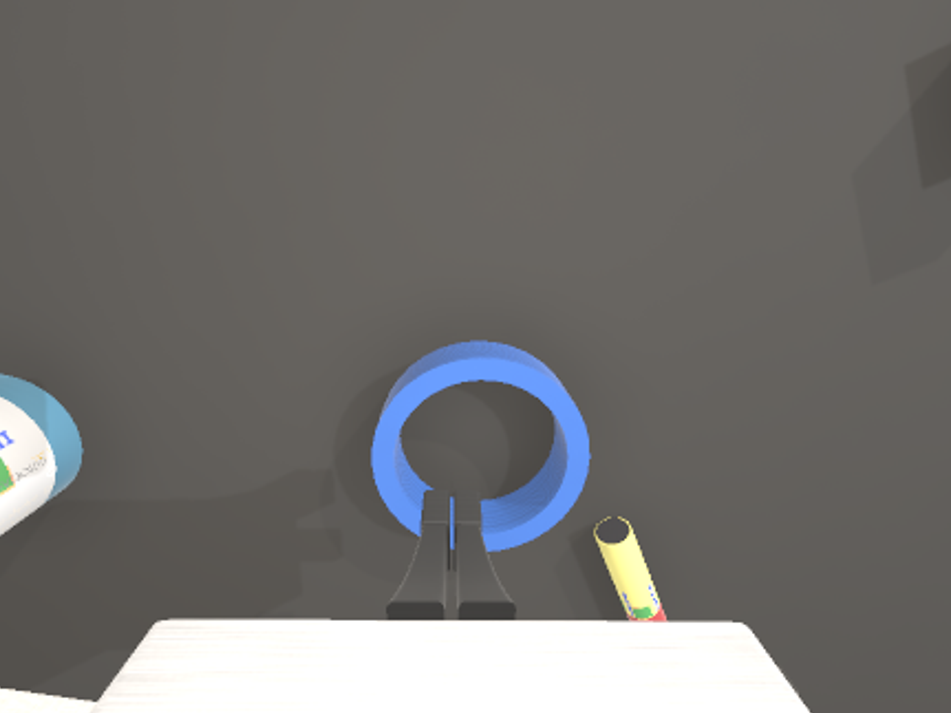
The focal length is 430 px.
(1) How far left or right, up or down, and forward or back must the fingertips move to reach the battery at (627,570)? Round it.
Solution: Right 9 cm, then down 7 cm, then forward 5 cm.
(2) In the photo, does the roll of tape at (510,508) appear to the left of the hand?
Solution: No.
(3) Report the horizontal and vertical correction that brings the gripper in line with pixel (901,201). Round it.
Solution: Right 19 cm, then up 10 cm.
(4) What is the projected distance from the fingertips to the roll of tape at (510,508) along the approach direction? Round it.
Solution: Around 6 cm.
